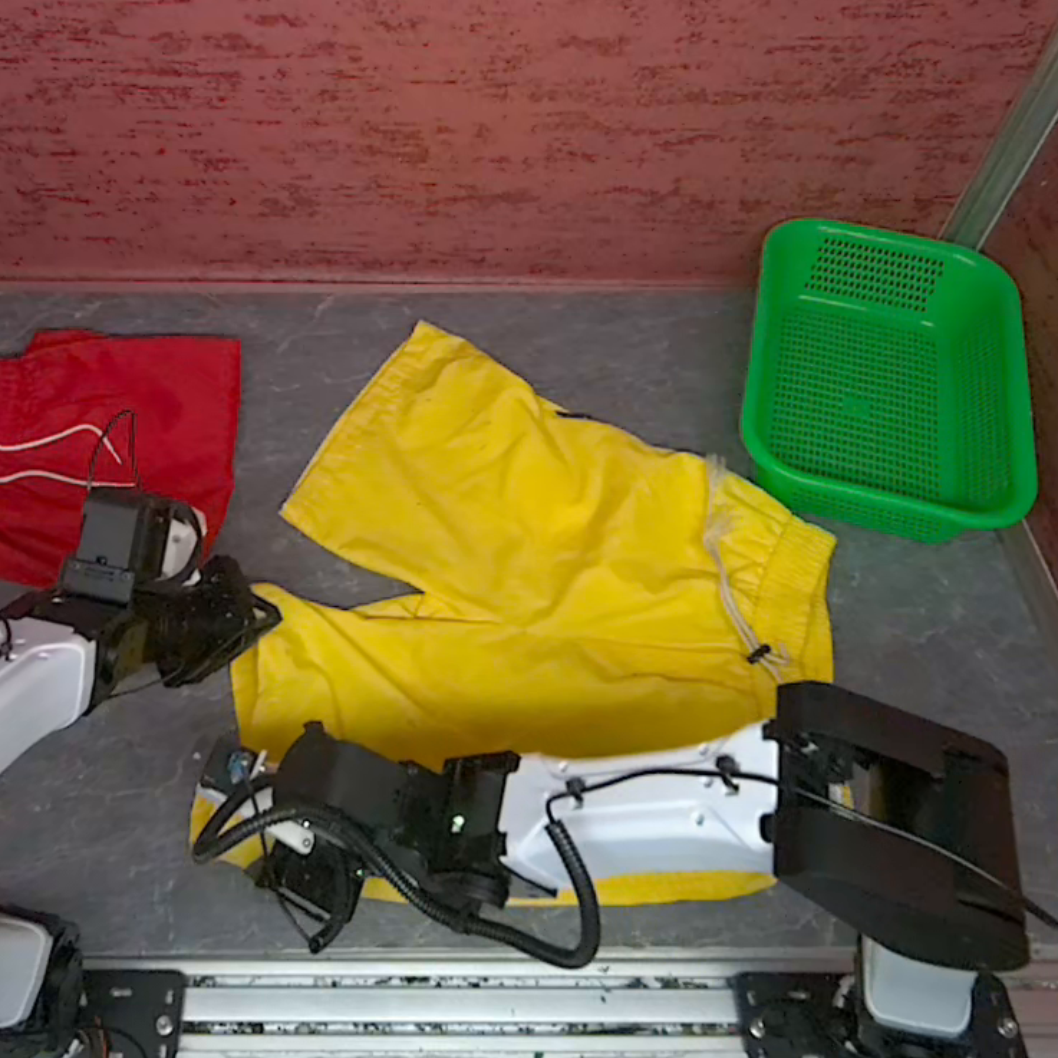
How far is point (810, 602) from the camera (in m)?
0.956
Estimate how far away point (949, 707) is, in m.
0.925
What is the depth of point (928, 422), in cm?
111.3
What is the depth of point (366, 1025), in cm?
76.4
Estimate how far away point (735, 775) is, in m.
0.496
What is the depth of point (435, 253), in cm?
123.8
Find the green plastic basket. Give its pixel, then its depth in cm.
(889, 389), 113.7 cm
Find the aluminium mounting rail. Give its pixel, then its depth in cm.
(349, 1040), 75.9 cm
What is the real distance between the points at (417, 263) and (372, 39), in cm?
31.0
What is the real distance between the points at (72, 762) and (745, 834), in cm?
59.2
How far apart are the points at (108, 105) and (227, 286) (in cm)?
27.1
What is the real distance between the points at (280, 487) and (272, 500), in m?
0.029
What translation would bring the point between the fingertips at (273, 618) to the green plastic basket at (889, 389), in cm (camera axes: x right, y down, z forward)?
64.7, -19.8, 23.4
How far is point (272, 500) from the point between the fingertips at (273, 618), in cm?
15.7
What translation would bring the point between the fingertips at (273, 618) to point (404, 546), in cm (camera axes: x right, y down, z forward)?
11.5, -4.6, 11.0
